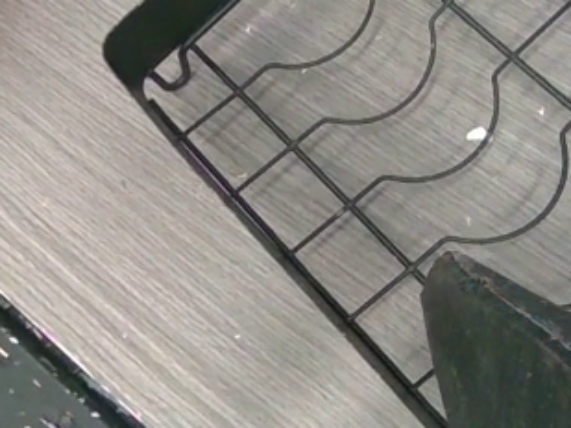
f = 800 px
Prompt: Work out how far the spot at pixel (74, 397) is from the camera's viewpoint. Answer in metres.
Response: 0.366

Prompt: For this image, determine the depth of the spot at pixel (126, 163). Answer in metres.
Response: 0.379

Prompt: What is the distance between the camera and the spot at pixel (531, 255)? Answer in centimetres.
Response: 32.6

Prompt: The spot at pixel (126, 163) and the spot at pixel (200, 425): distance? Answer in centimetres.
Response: 12.6

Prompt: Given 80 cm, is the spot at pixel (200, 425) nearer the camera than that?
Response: yes

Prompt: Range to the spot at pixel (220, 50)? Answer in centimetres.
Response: 37.8

